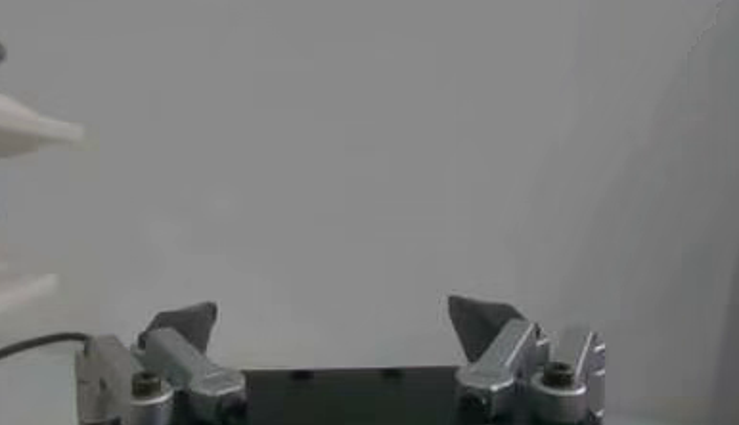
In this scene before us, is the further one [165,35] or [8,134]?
[165,35]

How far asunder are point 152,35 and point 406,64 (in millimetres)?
226

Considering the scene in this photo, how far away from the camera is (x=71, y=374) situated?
499 millimetres

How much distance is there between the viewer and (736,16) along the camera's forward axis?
1.962 feet

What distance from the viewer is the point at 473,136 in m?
0.573

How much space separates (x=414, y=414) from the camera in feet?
0.506

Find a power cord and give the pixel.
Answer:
(18, 347)

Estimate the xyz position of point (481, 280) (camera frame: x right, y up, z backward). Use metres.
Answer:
(0.099, -0.060, -0.582)

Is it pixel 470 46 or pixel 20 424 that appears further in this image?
pixel 470 46

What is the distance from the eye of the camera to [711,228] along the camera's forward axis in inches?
23.84

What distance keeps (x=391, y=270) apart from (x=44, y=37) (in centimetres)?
36.7

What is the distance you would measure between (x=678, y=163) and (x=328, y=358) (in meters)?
0.366

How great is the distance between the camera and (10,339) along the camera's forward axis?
0.535 m

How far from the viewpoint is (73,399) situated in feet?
1.479

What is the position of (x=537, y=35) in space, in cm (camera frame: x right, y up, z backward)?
(15.0, 16.0, -57.4)

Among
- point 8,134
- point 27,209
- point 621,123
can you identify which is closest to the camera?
point 8,134

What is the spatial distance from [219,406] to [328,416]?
0.085 feet

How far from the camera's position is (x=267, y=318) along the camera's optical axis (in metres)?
0.561
